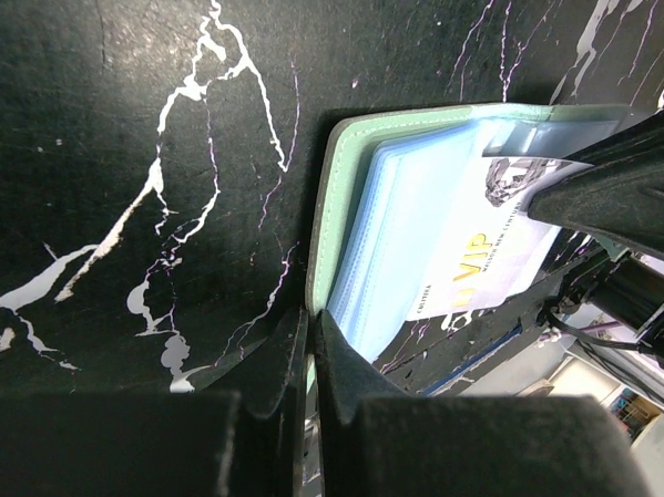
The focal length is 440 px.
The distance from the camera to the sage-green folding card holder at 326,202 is 117 mm.
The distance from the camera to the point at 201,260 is 107 mm.
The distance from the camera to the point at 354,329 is 159 mm.
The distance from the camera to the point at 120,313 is 101 mm.
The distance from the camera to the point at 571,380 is 812 mm.
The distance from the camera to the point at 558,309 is 398 mm.
